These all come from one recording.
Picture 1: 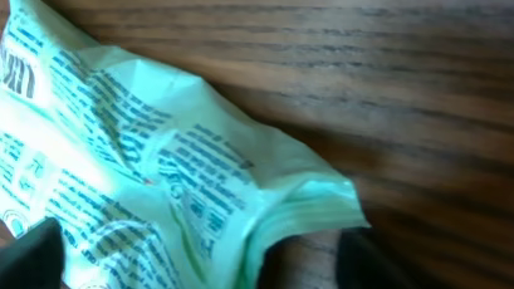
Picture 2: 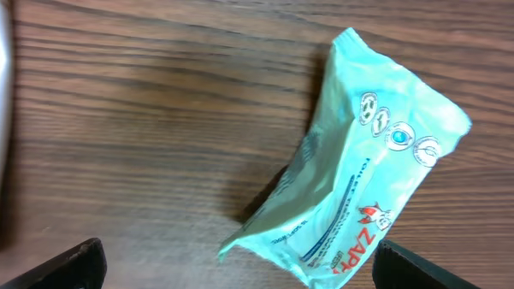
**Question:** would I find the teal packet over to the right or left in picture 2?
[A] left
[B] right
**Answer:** B

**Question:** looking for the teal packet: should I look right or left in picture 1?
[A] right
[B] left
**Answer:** B

